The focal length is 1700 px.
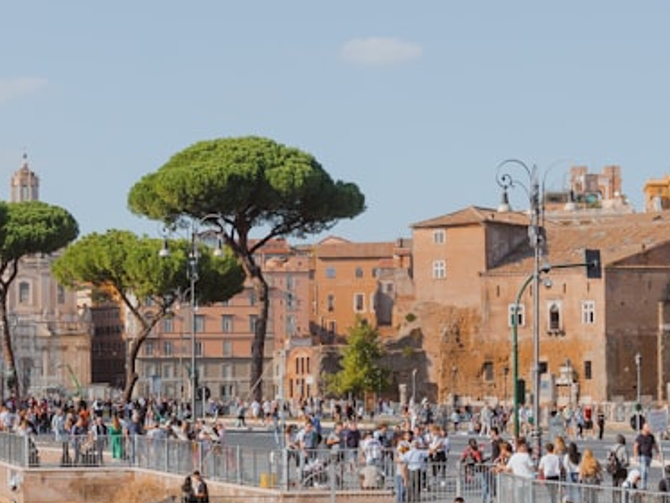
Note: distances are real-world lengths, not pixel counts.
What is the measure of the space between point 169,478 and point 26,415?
46.5ft

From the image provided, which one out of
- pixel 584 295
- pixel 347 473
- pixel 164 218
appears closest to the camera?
pixel 347 473

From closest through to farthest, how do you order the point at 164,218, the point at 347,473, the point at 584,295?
1. the point at 347,473
2. the point at 164,218
3. the point at 584,295

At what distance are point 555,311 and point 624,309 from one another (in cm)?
384

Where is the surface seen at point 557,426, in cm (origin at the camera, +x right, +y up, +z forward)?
(695, -547, 5296)

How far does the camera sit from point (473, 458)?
2512 cm

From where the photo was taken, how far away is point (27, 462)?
34.6m

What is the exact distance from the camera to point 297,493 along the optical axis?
2562 cm

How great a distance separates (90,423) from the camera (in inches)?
1577

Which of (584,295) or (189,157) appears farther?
(584,295)

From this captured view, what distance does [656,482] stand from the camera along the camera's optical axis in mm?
28143

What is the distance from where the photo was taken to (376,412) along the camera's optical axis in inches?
2794

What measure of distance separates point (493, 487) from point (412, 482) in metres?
1.67

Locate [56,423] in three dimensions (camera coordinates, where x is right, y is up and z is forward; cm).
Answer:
(-717, -442, 4337)

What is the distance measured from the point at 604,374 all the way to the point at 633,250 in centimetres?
597

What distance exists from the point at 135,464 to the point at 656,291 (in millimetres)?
47080

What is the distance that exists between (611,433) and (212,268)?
73.6 ft

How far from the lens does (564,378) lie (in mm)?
75961

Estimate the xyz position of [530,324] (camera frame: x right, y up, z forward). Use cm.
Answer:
(868, -324, 7547)

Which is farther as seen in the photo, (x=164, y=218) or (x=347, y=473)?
(x=164, y=218)

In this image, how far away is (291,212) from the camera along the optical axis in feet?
210

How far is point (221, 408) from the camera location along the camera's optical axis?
70.9 meters
